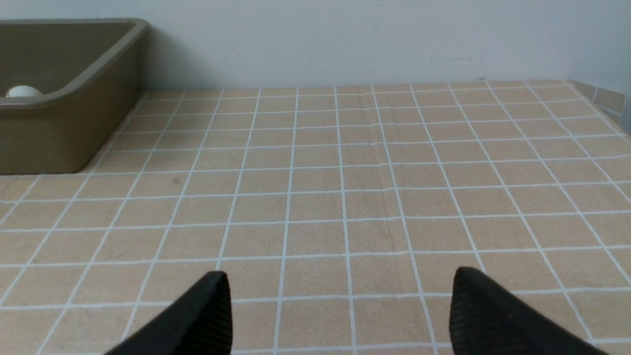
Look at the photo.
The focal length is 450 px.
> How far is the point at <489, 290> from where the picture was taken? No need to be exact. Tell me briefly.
The camera is 100 millimetres from the point at <489, 290>.
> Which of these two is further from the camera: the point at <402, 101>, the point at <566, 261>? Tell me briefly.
The point at <402, 101>.
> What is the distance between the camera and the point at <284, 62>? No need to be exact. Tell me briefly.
The depth is 562 millimetres.
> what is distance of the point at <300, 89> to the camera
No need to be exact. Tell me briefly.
Its depth is about 571 millimetres.
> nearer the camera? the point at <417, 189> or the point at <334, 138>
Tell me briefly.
The point at <417, 189> is closest.
